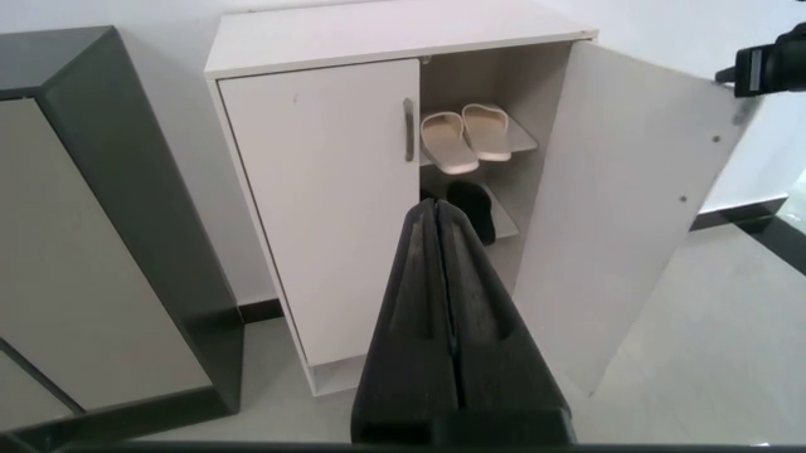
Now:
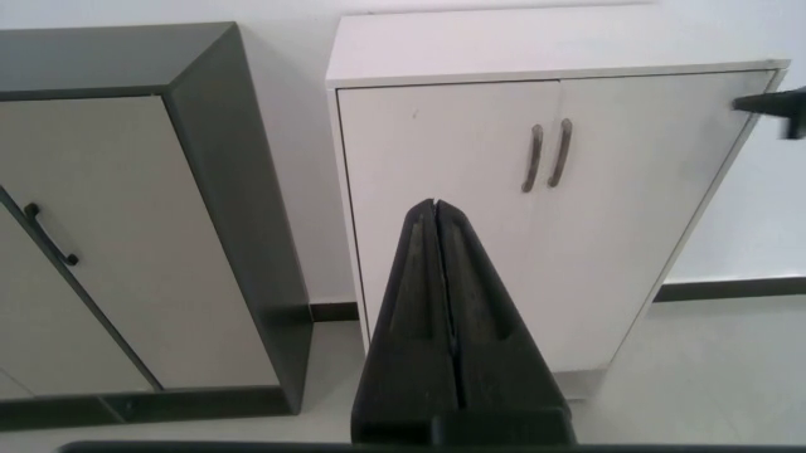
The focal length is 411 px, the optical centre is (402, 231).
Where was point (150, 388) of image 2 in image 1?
[70, 413]
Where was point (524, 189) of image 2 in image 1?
[407, 158]
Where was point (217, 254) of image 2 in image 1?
[123, 257]
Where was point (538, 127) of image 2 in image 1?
[408, 101]
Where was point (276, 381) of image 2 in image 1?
[208, 383]
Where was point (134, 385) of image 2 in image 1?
[50, 413]
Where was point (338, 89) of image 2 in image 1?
[218, 80]
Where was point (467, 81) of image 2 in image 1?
[337, 64]
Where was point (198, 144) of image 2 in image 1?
[85, 146]
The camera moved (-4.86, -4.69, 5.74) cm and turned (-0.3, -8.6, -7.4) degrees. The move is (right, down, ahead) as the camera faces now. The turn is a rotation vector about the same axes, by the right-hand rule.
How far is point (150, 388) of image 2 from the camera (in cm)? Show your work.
In image 1: (70, 413)
Lens distortion: small
Without the rotation = (70, 413) rotated by (0.3, 8.6, 7.4) degrees = (144, 356)
Shift in y = 356 − 388 = -32 px
Pixels from centre = 356 − 231 = 125 px
Depth = (focal length × move down − pixels from centre × move ahead) / shift = (411 × (-4.69) − 125 × 5.74) / (-32) = (-1927.59 − 717.5) / (-32) = -2645.09 / (-32) = 82.7 cm
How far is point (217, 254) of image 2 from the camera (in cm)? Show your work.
In image 1: (123, 257)
Lens distortion: small
Without the rotation = (123, 257) rotated by (0.3, 8.6, 7.4) degrees = (204, 223)
Shift in y = 223 − 254 = -31 px
Pixels from centre = 223 − 231 = -8 px
Depth = (focal length × move down − pixels from centre × move ahead) / shift = (411 × (-4.69) − (-8) × 5.74) / (-31) = (-1927.59 − (-45.92)) / (-31) = -1881.67 / (-31) = 60.7 cm
